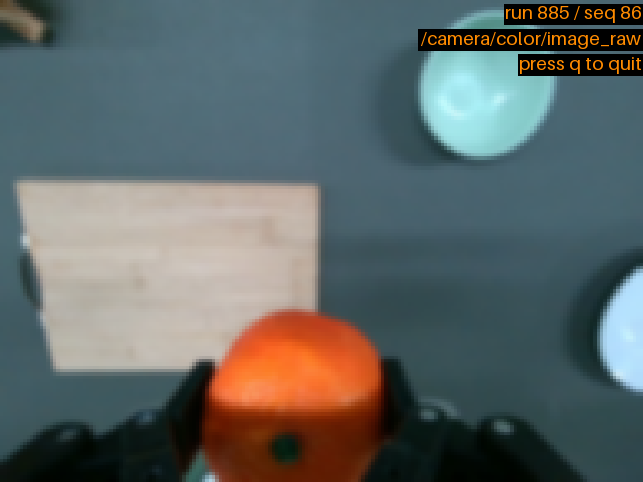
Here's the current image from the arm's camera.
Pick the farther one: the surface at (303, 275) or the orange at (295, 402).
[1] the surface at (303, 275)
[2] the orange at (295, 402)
1
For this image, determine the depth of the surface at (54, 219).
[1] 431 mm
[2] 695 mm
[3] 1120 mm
1
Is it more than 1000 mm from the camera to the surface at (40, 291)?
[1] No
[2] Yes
1
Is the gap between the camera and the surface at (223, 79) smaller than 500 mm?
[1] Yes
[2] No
1
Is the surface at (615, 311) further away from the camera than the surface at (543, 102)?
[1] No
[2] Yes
2
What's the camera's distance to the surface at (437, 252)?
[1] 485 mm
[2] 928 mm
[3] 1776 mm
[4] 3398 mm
1
